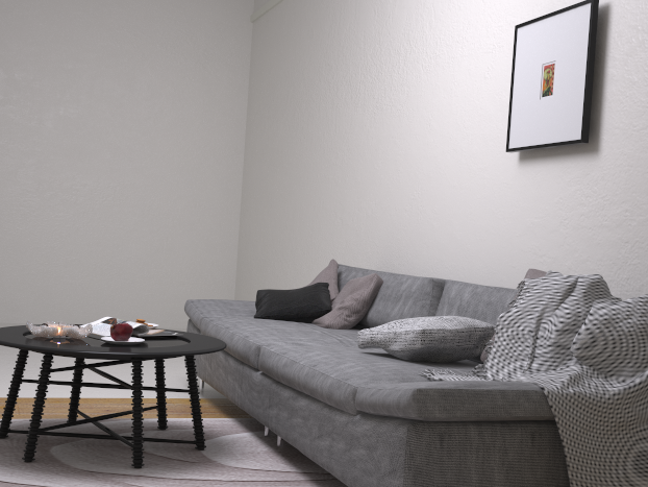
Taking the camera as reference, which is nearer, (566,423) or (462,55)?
(566,423)

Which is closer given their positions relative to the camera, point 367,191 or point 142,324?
point 142,324

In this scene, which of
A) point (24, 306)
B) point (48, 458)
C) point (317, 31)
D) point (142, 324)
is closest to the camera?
point (48, 458)

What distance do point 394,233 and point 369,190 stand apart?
50 cm

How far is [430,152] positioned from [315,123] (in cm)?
199

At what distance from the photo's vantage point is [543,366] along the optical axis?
117 inches

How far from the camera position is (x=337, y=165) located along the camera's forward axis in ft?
21.1

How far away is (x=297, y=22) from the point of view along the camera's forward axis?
7.48m

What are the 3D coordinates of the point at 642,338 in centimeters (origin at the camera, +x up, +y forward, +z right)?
(-29, 285, 99)

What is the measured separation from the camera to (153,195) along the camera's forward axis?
849cm

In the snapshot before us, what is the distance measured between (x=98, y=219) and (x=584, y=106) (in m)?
5.57

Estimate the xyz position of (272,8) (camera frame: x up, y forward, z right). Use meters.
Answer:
(2.07, 8.18, -0.46)

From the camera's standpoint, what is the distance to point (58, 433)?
3.68 metres

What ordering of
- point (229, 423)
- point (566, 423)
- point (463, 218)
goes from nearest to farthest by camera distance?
point (566, 423) < point (229, 423) < point (463, 218)

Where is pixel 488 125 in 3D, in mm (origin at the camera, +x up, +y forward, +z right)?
(575, 4523, 802)

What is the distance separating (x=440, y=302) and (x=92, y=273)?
4.89 meters

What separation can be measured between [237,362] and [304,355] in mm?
769

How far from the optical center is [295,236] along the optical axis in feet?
23.6

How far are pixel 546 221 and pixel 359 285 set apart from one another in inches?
44.6

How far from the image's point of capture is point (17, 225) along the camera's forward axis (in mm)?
8088

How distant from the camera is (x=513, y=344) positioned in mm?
3135

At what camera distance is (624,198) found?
3.52 meters

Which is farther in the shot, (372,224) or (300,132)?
(300,132)
